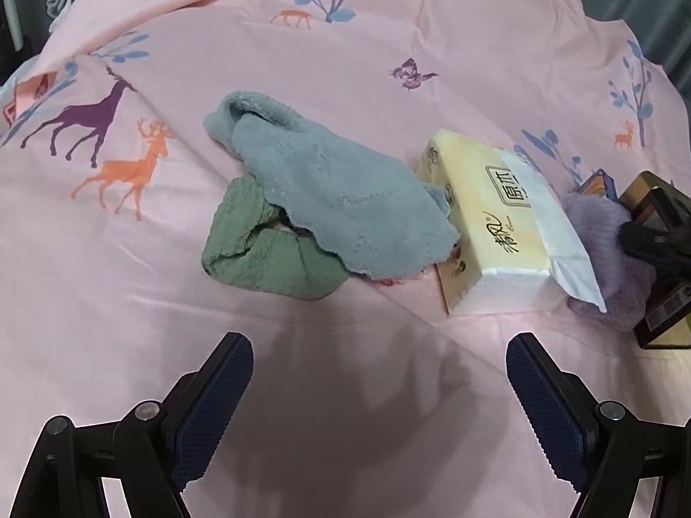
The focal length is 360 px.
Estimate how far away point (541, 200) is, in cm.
22.7
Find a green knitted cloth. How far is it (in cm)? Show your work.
Pixel: (249, 250)
Edges: (215, 212), (309, 299)
Span in the image = sqrt((309 - 215)^2 + (299 - 212)^2) = 128 px
Real span: about 6.6 cm
Distance = focal length * real span / span in the image = 360 * 6.6 / 128 = 18.6 cm
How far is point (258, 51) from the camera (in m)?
0.338
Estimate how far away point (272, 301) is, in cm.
17.7
